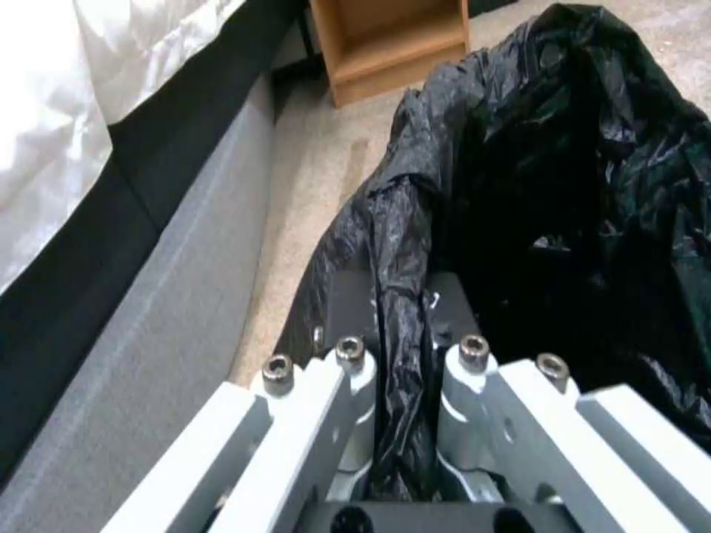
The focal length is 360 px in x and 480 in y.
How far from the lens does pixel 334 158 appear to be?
901 millimetres

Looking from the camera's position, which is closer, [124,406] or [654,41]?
[124,406]

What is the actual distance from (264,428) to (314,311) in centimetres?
5.4

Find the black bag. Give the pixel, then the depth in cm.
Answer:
(400,311), 11.2 cm

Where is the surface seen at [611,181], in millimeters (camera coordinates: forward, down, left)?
(162, -28, -115)

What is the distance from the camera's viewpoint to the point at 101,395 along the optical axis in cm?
36.9

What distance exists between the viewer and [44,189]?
0.307 meters

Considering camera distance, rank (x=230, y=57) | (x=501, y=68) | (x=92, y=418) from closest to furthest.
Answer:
(x=501, y=68), (x=92, y=418), (x=230, y=57)

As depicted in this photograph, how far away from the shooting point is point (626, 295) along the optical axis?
17.8cm

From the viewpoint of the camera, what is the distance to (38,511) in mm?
314

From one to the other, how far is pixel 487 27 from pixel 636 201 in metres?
1.132

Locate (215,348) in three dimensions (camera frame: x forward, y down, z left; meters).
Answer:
(0.539, 0.094, 0.211)

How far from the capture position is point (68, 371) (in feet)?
1.192

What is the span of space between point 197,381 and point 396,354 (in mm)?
468

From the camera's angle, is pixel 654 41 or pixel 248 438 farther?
pixel 654 41

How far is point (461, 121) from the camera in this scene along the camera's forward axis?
0.147 meters

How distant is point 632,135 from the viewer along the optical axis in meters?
0.153

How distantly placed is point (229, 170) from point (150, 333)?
11.42 inches
